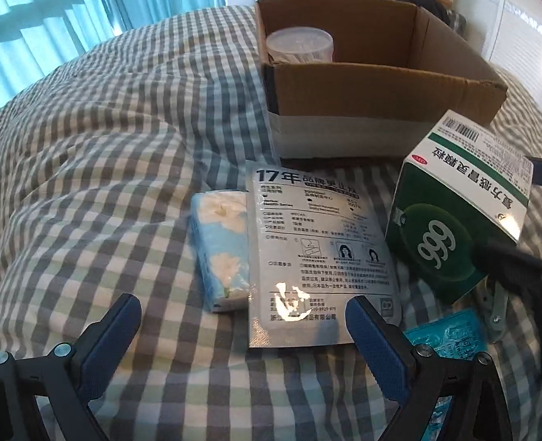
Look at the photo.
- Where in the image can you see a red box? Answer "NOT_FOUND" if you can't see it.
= NOT_FOUND
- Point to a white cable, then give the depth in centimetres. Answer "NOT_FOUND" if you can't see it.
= NOT_FOUND
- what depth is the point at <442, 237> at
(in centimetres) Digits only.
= 12.1
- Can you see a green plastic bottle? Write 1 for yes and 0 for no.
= 0
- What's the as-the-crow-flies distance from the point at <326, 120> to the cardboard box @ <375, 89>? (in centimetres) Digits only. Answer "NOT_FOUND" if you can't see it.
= 4.4
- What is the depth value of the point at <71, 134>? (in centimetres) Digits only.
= 20.6
